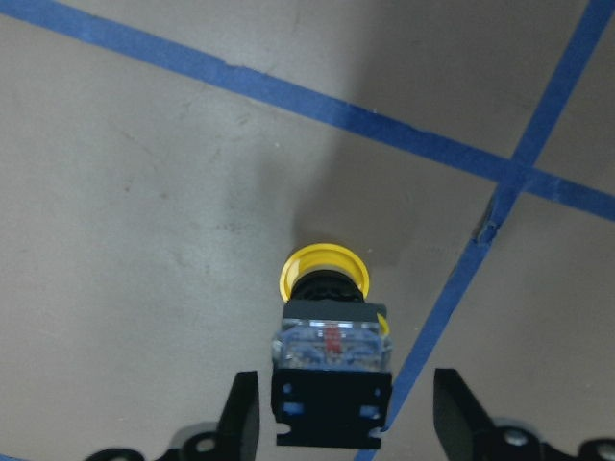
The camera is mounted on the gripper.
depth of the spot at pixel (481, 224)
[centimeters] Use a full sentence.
Relative to the camera, the spot at pixel (481, 224) sits at a depth of 18.7 cm.

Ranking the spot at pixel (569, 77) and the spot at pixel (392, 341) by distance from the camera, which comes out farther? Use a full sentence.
Of the spot at pixel (569, 77) and the spot at pixel (392, 341), the one farther from the camera is the spot at pixel (392, 341).

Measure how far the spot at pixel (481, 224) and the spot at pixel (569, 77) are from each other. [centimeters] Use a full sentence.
The direct distance between the spot at pixel (481, 224) and the spot at pixel (569, 77) works out to 6.3 cm.

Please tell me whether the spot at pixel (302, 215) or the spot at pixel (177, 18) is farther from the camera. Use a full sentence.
Ranking the spot at pixel (302, 215) and the spot at pixel (177, 18) by depth, the farther comes out as the spot at pixel (302, 215).

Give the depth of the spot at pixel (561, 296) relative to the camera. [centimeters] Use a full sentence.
The range from the camera to the spot at pixel (561, 296) is 20.2 cm.

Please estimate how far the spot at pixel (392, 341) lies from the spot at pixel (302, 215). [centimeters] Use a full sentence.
The straight-line distance between the spot at pixel (392, 341) and the spot at pixel (302, 215) is 7.8 cm.

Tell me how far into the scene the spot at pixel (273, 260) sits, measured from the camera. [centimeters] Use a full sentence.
The spot at pixel (273, 260) has a depth from the camera of 19.4 cm.

